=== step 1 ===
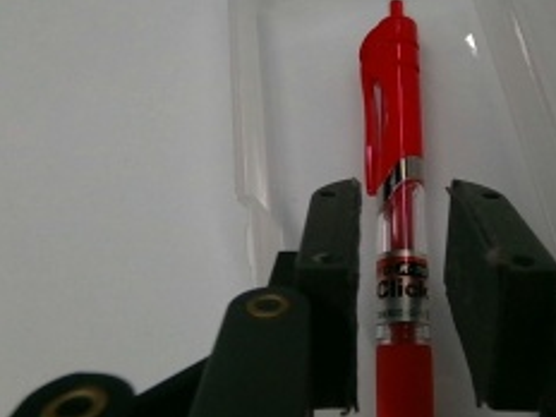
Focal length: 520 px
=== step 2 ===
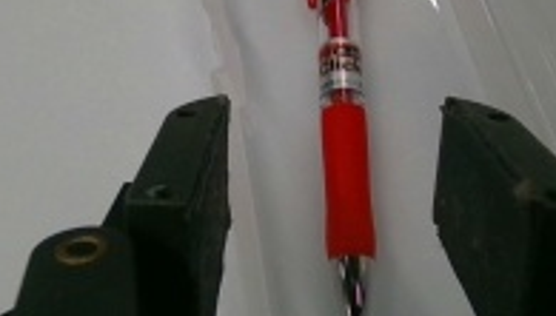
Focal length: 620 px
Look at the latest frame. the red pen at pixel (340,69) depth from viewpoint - 16.1 centimetres.
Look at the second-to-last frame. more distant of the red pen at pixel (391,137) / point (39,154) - Point (39,154).
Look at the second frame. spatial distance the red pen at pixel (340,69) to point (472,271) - 8.1 centimetres.
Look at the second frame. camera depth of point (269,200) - 16.3 centimetres.
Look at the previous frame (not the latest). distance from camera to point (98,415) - 6.1 centimetres.
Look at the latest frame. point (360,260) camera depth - 14.5 centimetres.
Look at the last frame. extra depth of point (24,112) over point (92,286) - 12.2 centimetres.
